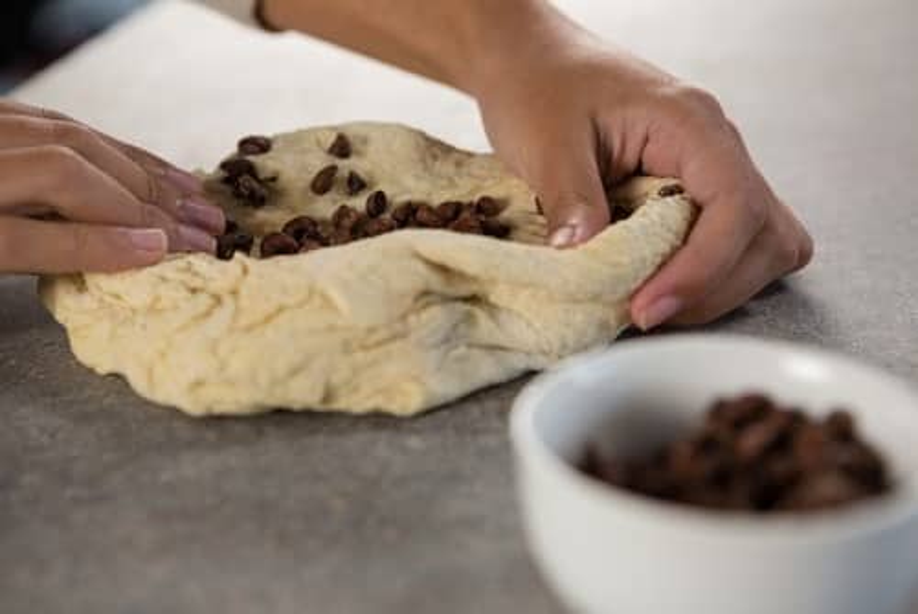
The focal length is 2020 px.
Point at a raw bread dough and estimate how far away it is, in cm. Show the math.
Pixel: (366, 289)
Edges: (68, 333), (685, 234)
Apparent size = √((685 - 68)² + (333 - 234)²) = 625 px
True size ≈ 21.4 cm
Distance from the camera = focal length × true size / apparent size = 2020 × 21.4 / 625 = 69.2 cm
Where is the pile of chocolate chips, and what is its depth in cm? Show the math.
Pixel: (753, 460)
Edges: (581, 467), (882, 460)
Apparent size = √((882 - 581)² + (467 - 460)²) = 301 px
True size ≈ 8.3 cm
Distance from the camera = focal length × true size / apparent size = 2020 × 8.3 / 301 = 55.7 cm
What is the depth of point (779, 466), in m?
0.551
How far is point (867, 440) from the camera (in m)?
0.566
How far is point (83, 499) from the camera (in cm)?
66.1
